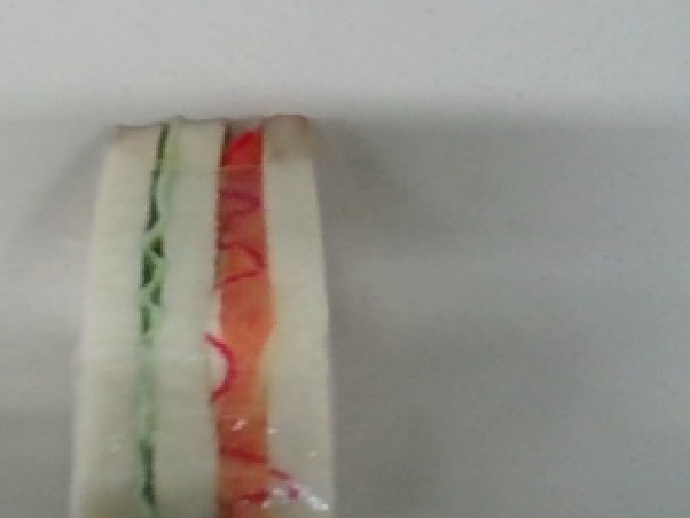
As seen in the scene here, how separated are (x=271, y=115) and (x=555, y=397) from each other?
0.106m

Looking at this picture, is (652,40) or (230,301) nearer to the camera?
(230,301)

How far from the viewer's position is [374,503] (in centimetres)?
24.7

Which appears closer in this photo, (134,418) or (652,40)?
(134,418)

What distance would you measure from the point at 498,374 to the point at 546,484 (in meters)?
0.037

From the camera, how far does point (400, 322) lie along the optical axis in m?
0.231

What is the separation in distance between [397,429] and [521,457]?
0.115 feet

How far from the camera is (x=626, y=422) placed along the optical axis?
0.249m

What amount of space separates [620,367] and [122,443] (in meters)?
0.147

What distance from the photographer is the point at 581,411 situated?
0.246m

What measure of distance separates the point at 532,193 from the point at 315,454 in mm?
104

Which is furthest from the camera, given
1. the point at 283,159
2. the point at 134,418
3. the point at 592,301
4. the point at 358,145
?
the point at 592,301

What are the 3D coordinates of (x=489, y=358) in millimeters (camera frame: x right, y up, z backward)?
(36, -26, -237)

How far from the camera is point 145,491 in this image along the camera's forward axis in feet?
0.462

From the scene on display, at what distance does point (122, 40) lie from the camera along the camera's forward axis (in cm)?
19.9

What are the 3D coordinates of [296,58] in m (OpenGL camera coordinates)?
(-0.012, 0.046, -0.206)

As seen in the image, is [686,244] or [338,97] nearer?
[338,97]

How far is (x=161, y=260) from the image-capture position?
0.164m

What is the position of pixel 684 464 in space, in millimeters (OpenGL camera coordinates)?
(90, -56, -256)

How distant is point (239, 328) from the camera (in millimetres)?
152

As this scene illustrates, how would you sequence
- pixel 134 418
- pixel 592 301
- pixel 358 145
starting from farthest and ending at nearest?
pixel 592 301, pixel 358 145, pixel 134 418

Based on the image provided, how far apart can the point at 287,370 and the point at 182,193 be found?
5.0 centimetres

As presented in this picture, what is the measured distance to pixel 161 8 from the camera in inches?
7.80
